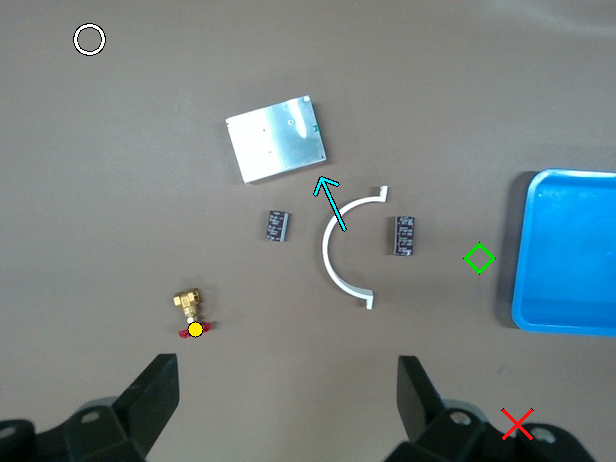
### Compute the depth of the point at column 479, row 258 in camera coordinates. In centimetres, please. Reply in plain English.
The z-distance from the camera to the point at column 479, row 258 is 62.0 cm.

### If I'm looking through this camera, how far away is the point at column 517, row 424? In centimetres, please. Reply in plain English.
The point at column 517, row 424 is at a depth of 65.8 cm.

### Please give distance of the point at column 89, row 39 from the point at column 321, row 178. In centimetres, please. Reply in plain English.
The distance of the point at column 89, row 39 from the point at column 321, row 178 is about 42.2 cm.

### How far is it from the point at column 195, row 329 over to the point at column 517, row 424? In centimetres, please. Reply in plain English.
The Euclidean distance from the point at column 195, row 329 to the point at column 517, row 424 measures 58.7 cm.

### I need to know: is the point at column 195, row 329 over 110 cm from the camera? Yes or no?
No.

